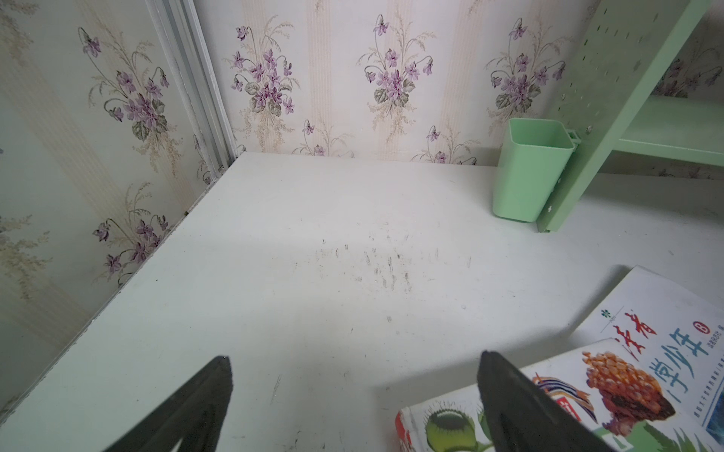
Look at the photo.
[request] If the gripper needs to retreat from the green nature book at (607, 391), does it go right or left from the camera's viewpoint?
[reply] left
[request] From the wrist camera's view, on which side of the gripper, left or right, could another object sit while sharing the green nature book's side?
[reply] right
